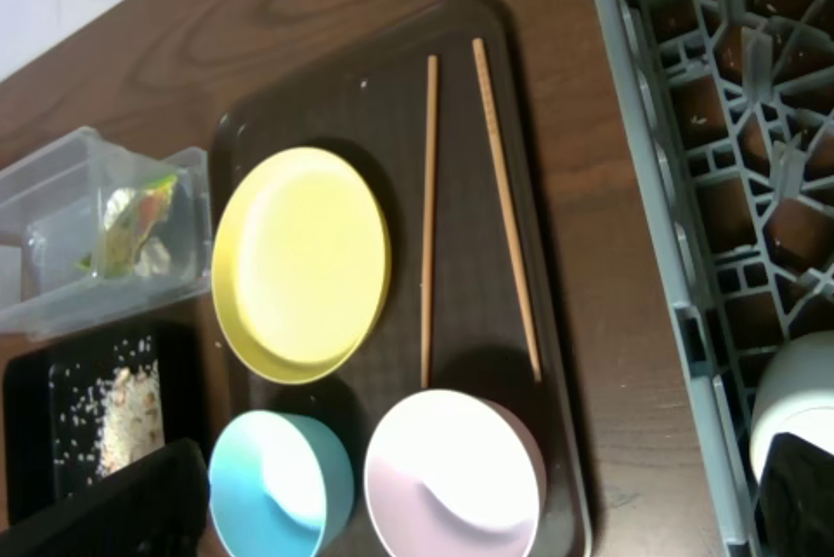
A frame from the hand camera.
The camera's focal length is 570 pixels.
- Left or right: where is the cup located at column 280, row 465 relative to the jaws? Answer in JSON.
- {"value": "left"}
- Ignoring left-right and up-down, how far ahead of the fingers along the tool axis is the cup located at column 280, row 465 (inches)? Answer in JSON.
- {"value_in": 10.8}
